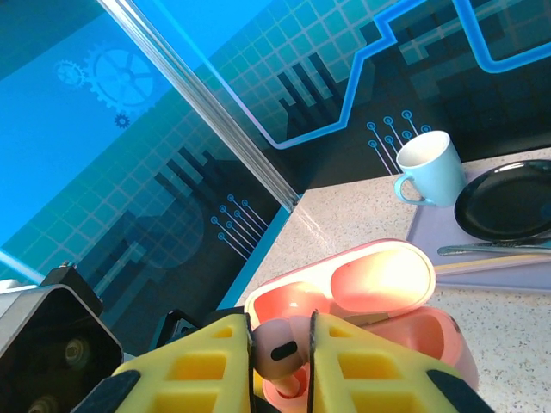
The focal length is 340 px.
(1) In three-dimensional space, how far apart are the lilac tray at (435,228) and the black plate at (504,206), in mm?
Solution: 99 millimetres
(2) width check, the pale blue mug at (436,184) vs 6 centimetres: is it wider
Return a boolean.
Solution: true
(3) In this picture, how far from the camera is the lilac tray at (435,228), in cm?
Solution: 52.9 centimetres
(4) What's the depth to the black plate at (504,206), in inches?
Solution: 18.3 inches
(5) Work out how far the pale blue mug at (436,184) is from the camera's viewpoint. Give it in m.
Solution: 0.514 metres
